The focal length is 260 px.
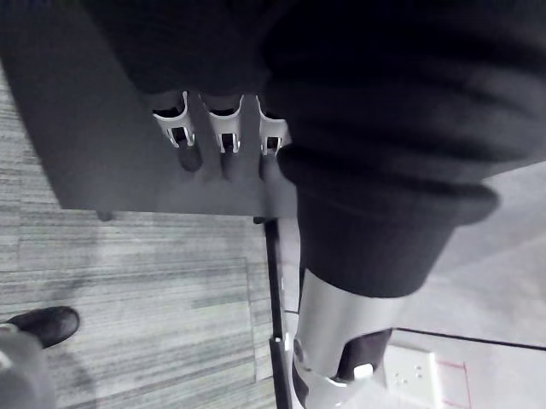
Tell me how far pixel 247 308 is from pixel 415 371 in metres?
0.387

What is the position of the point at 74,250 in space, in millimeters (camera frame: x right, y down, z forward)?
(-382, 75, 480)

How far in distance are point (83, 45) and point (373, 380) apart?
0.656m

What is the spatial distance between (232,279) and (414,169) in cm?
65.3

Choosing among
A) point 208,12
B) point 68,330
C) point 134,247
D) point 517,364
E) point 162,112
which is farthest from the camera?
point 134,247

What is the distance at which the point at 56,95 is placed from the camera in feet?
0.462

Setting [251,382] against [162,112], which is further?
[251,382]

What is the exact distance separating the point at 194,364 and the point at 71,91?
59.7 cm

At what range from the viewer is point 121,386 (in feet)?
1.613

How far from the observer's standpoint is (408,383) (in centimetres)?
46.6

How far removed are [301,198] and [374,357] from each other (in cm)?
4.5

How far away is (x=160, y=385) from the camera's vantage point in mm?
529

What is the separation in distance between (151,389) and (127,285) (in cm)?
21.7

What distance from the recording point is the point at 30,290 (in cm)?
43.7

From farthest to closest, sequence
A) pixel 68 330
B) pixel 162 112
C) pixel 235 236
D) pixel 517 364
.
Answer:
pixel 235 236, pixel 68 330, pixel 517 364, pixel 162 112

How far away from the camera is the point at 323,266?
61 mm

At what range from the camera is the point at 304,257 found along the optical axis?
2.63 inches

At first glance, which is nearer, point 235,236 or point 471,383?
point 471,383

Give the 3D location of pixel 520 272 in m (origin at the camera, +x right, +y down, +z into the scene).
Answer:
(0.326, 0.083, 0.345)

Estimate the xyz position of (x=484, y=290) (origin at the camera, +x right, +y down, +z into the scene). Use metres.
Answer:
(0.302, 0.119, 0.379)

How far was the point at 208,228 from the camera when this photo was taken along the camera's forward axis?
2.112 feet

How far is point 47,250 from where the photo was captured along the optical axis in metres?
0.457

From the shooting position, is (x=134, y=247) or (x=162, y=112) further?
(x=134, y=247)
